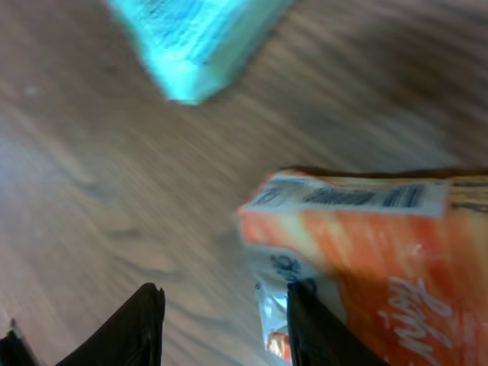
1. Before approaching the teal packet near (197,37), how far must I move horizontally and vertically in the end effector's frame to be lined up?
Left by 1.0 cm / up by 7.0 cm.
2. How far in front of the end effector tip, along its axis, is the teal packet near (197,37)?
Approx. 2.3 cm.
